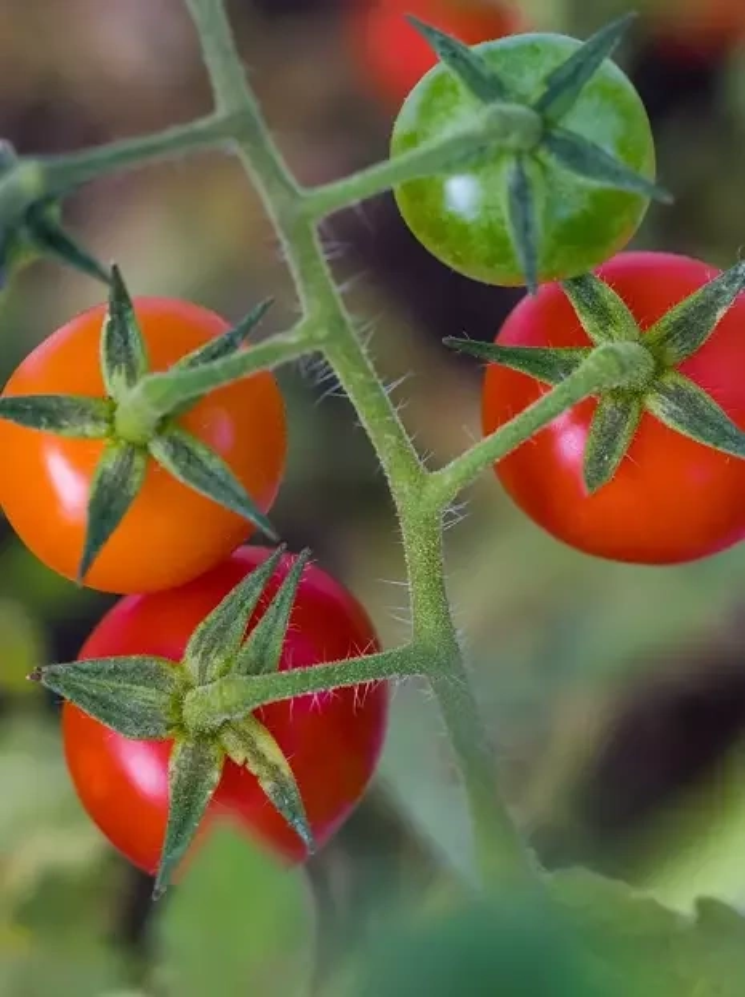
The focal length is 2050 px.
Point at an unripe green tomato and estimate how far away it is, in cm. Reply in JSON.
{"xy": [558, 191], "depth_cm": 16.9}
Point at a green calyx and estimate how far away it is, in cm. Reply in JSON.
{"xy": [202, 730], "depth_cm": 18.8}
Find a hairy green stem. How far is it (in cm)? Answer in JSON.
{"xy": [542, 414], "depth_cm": 17.3}
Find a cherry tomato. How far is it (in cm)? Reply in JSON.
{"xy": [293, 723], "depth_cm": 19.5}
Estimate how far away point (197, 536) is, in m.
0.185
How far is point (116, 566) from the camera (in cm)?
18.6
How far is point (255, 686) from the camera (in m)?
0.178
